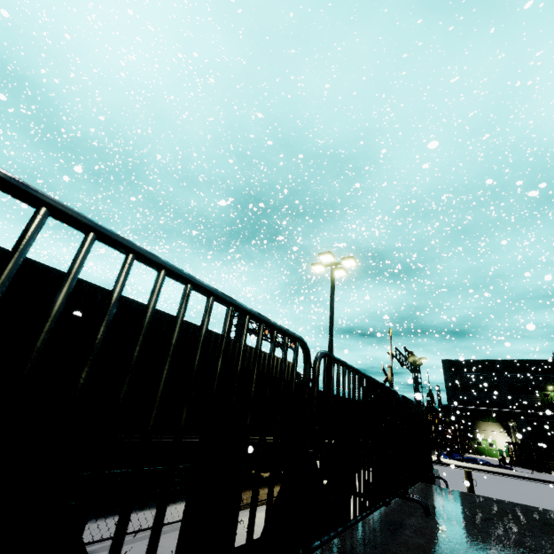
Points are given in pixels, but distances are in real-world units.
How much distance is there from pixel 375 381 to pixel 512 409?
5908 cm

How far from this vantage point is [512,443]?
33.8 meters

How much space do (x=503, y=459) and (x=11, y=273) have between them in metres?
51.8

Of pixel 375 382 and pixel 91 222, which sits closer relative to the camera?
pixel 91 222

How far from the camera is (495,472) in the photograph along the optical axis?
22721mm

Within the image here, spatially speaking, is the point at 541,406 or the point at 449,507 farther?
the point at 541,406

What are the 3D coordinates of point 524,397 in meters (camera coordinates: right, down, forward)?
(39.50, 19.31, 45.08)

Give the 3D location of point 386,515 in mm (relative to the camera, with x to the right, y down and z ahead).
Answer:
(897, 1964, 2337)

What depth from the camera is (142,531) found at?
509 centimetres

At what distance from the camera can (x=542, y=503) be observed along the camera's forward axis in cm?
1344

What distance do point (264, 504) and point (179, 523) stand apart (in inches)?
110

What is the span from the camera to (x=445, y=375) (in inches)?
2042

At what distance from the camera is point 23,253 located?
1.74ft

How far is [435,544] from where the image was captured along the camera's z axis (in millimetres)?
1847

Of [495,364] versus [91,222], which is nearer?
[91,222]

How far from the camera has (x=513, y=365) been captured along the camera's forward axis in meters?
47.4

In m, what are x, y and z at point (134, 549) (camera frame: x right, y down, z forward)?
(-2.33, 4.46, 4.69)

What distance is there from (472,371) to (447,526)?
6020cm

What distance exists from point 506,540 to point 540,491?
23.5m

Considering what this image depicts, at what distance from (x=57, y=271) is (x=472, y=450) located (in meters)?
60.9

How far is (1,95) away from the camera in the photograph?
6687 millimetres

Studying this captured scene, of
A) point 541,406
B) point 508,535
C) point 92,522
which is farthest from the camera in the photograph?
point 541,406

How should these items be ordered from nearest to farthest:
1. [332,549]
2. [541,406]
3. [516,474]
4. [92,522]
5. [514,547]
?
1. [332,549]
2. [514,547]
3. [92,522]
4. [516,474]
5. [541,406]
